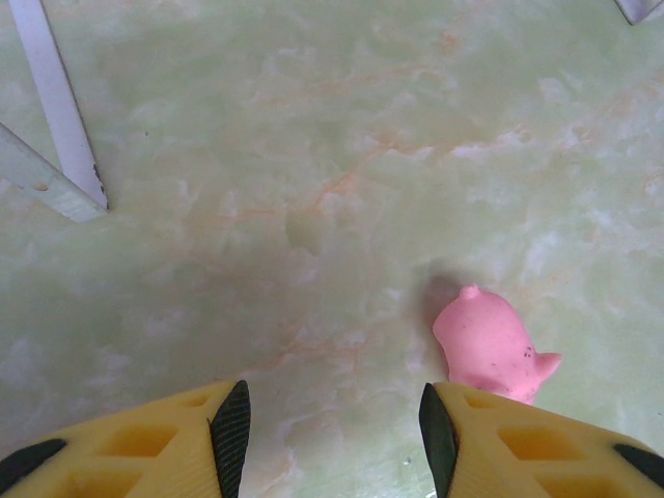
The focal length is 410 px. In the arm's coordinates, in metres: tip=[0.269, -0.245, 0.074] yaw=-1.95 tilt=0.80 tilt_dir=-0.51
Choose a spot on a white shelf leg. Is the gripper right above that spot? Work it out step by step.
White shelf leg: at (57, 115)
Going straight down, the gripper lands at: (314, 372)
Offset right in the picture ≈ -0.108 m
Offset up in the picture ≈ 0.097 m
Picture right, in the arm's axes = (cos(yaw), sin(yaw)) = (cos(-1.95), sin(-1.95)) = (-0.370, -0.929)
Picture up, in the arm's axes = (-sin(yaw), cos(yaw)) = (0.929, -0.370)
Move = offset right · picture right + offset up · picture up = -0.108 · (-0.370, -0.929) + 0.097 · (0.929, -0.370) = (0.130, 0.064) m
Goal = tip + move = (0.269, -0.245) + (0.130, 0.064) = (0.399, -0.181) m
Distance to move = √(0.130² + 0.064²) = 0.145 m
Lined up (within 0.02 m)? 0.145 ≥ 0.02, so no
